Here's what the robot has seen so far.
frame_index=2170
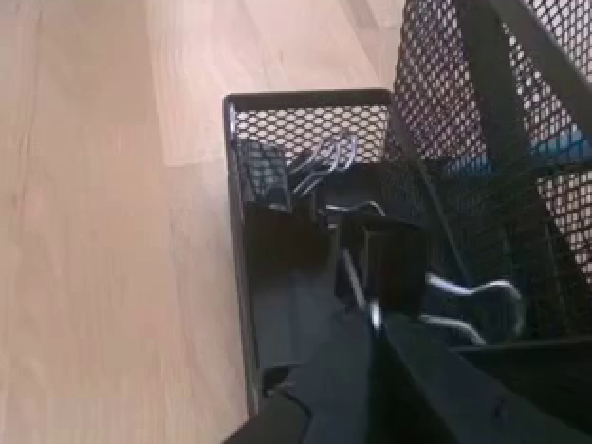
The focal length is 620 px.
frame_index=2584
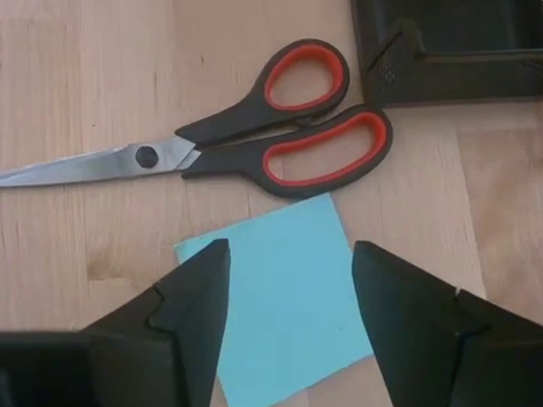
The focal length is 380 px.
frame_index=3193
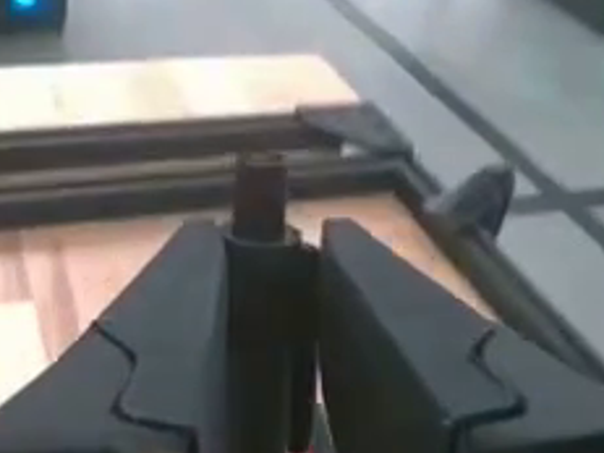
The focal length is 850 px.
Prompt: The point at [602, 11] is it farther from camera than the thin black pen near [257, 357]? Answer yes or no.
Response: Yes.

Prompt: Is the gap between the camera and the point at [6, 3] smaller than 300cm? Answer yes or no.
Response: Yes.

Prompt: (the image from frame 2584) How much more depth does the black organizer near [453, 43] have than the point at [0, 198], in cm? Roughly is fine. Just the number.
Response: 5

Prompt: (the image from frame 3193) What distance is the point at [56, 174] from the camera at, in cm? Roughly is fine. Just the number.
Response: 50

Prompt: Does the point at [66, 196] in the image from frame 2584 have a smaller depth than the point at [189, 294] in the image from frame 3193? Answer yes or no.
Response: No.

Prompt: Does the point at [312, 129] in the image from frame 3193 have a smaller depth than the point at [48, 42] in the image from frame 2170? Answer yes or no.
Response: No.

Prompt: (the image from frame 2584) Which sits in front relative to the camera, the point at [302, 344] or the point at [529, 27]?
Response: point at [302, 344]

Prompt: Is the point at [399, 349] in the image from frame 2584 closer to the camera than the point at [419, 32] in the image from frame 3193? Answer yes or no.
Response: Yes.

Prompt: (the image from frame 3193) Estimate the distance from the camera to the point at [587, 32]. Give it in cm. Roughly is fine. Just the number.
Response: 318

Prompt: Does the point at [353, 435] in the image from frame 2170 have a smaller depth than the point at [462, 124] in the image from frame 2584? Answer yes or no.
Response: Yes.

